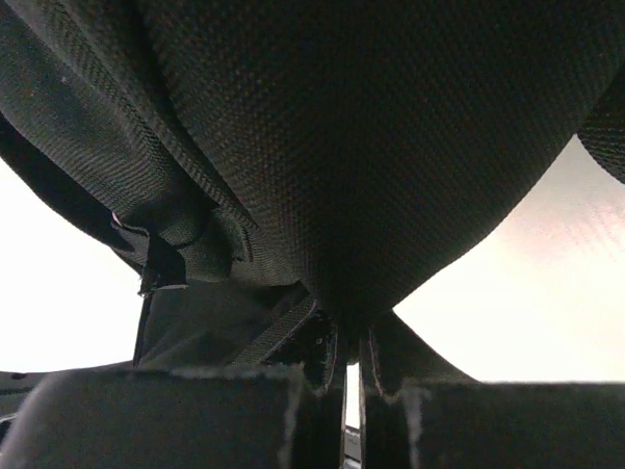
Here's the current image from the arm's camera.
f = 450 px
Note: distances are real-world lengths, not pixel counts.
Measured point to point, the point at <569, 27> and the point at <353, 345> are 0.07 m apart.
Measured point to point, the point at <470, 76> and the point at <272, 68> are 0.03 m apart.
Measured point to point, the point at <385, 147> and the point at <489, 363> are 0.17 m apart.
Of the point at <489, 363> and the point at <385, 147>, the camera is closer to the point at <385, 147>.
